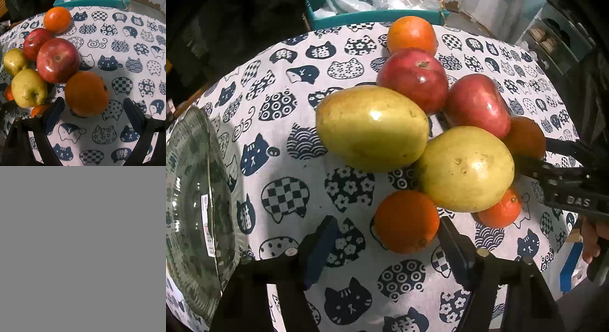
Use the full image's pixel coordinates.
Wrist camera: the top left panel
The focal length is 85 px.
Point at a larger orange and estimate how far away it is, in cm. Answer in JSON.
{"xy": [87, 93], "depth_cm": 9.2}
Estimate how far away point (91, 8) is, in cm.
18.0
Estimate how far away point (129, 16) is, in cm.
17.2
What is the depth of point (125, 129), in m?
0.120
